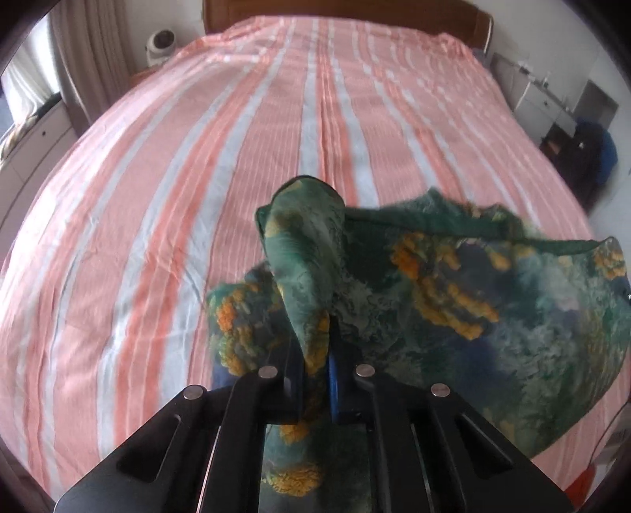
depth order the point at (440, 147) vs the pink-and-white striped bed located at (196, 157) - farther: The point at (440, 147).
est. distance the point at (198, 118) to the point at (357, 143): 12 inches.
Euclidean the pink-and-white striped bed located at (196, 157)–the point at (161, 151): 3 inches.
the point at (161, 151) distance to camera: 12 inches.
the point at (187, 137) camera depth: 13 inches.
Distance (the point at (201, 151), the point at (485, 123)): 32 inches.
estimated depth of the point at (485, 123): 22 inches.
